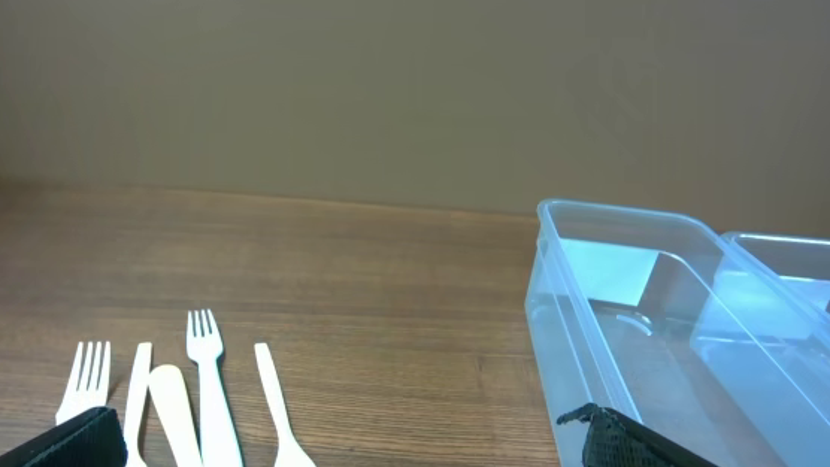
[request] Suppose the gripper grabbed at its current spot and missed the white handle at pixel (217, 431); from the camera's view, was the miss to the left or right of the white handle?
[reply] Right.
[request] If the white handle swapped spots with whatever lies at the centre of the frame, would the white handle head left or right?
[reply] Right.
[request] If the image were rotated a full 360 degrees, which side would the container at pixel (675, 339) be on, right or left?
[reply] Right.
